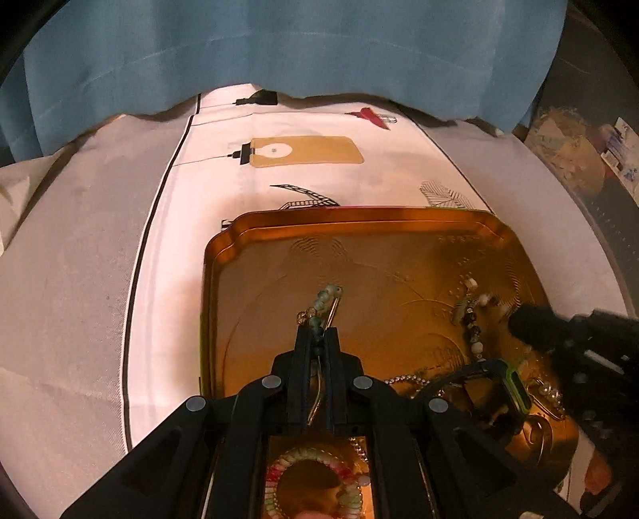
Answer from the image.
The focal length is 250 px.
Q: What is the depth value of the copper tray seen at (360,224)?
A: Around 6.8 in
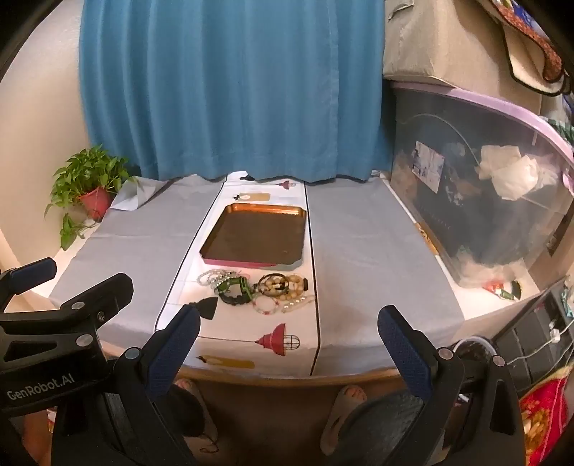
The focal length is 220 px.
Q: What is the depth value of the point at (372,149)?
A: Around 28.3 in
